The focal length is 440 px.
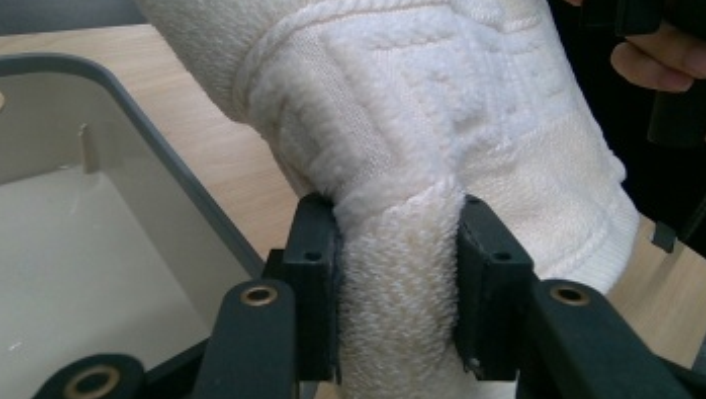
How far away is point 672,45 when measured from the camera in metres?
0.20

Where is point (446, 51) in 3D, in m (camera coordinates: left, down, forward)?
(-0.022, -0.035, 0.104)

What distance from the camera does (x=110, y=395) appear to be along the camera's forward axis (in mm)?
52

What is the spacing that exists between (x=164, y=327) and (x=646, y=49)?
0.952 feet

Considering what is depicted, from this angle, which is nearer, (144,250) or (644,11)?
(644,11)

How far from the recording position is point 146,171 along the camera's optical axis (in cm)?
25.9

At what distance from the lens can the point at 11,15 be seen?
1366 millimetres

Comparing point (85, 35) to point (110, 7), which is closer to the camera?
point (85, 35)

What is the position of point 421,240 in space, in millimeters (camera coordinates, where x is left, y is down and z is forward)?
(-13, 8, 86)

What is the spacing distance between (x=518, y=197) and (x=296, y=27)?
79 millimetres

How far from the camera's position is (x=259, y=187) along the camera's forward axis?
0.36 meters

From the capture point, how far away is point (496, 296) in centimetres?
7.6

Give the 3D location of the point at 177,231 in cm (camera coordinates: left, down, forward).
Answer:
(10.2, 1.9, 25.2)

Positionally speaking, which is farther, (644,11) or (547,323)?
(644,11)

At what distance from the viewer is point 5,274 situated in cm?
24.9

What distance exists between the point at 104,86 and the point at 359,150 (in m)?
0.25

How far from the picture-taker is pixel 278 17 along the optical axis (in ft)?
0.28

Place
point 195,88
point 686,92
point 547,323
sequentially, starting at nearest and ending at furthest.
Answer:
point 547,323 → point 686,92 → point 195,88

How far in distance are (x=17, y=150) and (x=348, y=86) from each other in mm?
296

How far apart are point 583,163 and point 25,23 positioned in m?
1.73

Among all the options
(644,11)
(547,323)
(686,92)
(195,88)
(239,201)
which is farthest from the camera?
(195,88)

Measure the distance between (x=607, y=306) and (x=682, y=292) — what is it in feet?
1.46

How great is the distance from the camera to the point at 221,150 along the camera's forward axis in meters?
0.38
